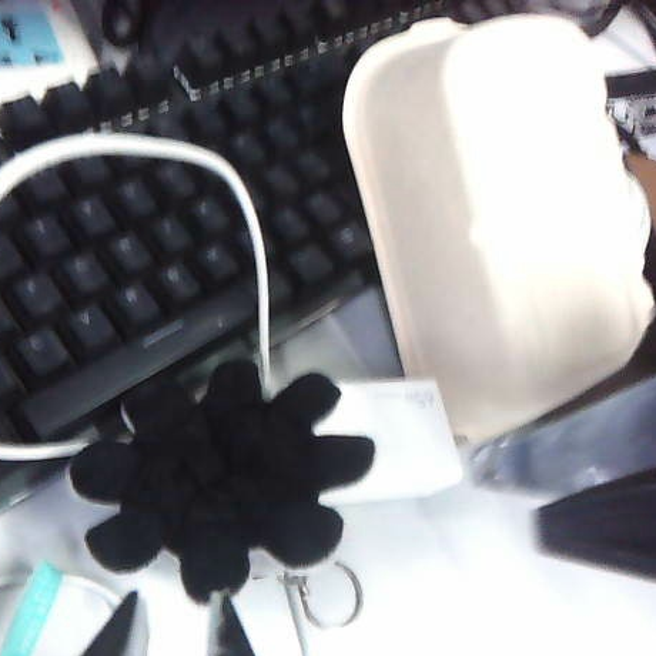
fingers to the black keyboard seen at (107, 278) forward along the tool axis: 153 mm
sideways move to the black keyboard: Left by 41 mm
